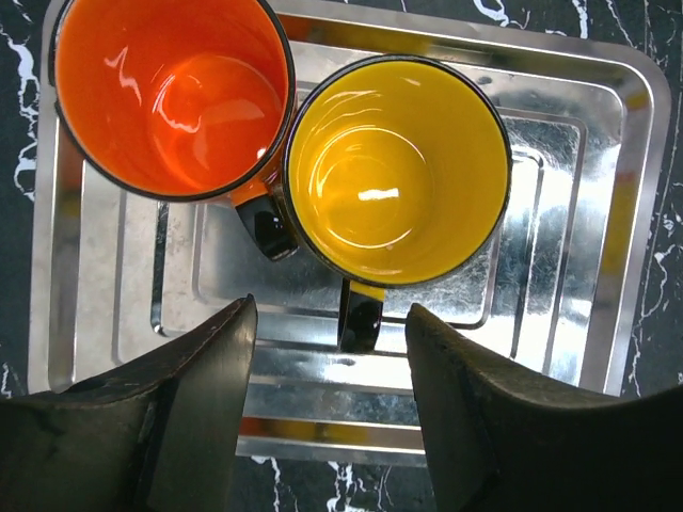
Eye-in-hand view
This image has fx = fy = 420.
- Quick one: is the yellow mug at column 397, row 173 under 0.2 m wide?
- Yep
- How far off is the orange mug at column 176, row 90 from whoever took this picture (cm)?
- Around 22.2 cm
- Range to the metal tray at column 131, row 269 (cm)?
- Around 23.9 cm
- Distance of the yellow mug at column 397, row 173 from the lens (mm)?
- Around 235 mm
